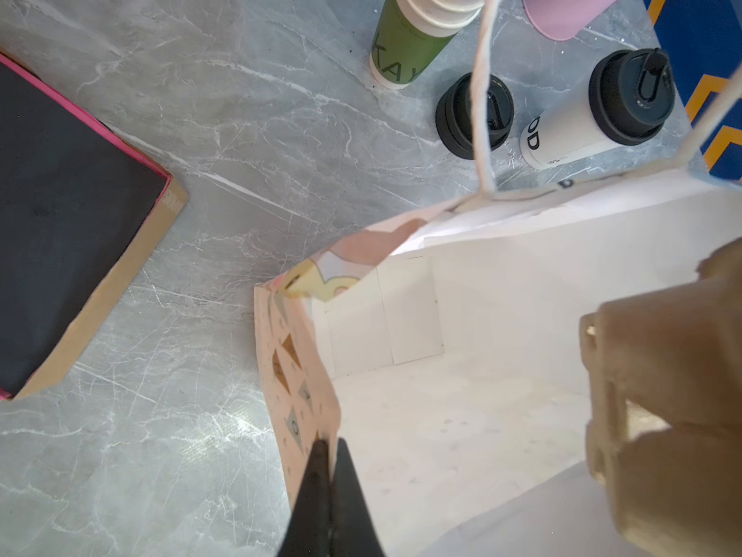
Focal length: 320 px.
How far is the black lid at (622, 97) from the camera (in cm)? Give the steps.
Real span ~ 8.3 cm
Edges: (589, 99), (674, 94)
Span in pixels = sqrt((674 - 589)**2 + (99 - 94)**2) = 85 px
Depth = focal length * real span / span in pixels = 320 * 8.3 / 85 = 31.2 cm
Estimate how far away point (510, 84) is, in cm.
42.4
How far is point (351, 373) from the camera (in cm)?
33.2
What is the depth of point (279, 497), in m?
0.332
